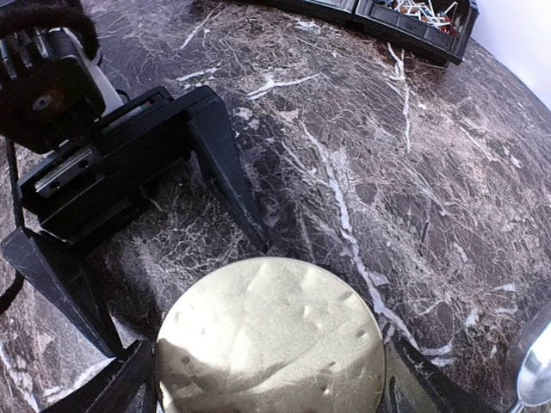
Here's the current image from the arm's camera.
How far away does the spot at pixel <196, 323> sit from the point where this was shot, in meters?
0.095
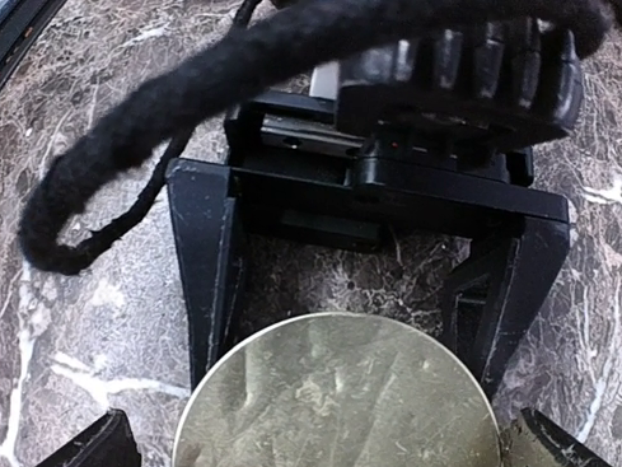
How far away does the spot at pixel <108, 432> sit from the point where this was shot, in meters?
0.085
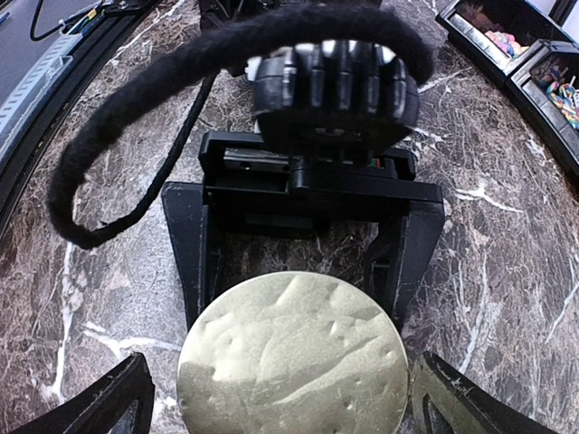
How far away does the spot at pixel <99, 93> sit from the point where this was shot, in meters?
0.246
